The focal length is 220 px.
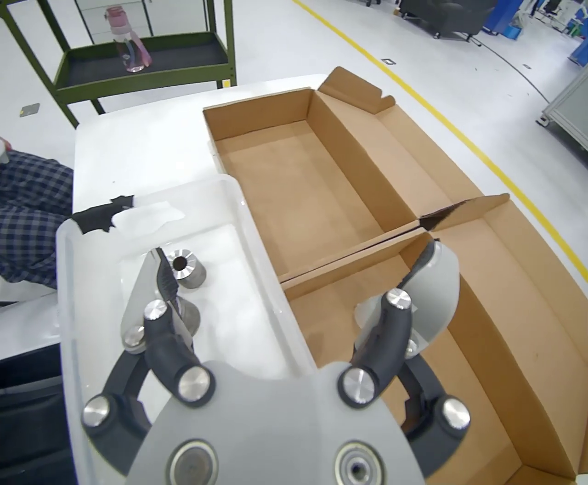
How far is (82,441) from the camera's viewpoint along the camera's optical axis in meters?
0.148

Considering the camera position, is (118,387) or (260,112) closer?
(118,387)

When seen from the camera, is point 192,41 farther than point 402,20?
No

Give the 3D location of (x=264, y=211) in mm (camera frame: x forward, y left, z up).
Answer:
(353, 35, 36)

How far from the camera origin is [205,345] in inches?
10.49

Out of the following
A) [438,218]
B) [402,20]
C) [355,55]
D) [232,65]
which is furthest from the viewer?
[402,20]

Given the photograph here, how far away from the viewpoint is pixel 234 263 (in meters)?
0.315

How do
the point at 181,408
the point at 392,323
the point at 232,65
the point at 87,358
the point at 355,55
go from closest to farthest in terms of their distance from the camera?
the point at 181,408 < the point at 392,323 < the point at 87,358 < the point at 232,65 < the point at 355,55

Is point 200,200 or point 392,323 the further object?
point 200,200

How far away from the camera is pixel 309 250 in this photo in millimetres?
328

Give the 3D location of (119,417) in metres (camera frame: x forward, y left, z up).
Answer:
(0.061, 0.050, -0.056)

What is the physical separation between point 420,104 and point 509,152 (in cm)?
74.5

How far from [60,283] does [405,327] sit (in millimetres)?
285

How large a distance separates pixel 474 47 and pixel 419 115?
216.9cm

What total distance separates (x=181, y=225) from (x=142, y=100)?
1.624m

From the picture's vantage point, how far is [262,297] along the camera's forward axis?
0.295 meters

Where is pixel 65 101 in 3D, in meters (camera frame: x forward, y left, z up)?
(0.718, 0.785, 0.472)

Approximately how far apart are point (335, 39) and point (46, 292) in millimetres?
2832

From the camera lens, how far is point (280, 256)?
12.62 inches

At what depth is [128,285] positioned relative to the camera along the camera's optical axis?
0.954 feet

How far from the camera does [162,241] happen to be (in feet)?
1.034

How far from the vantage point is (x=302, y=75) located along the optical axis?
1.698m

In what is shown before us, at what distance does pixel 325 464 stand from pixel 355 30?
3.243 metres
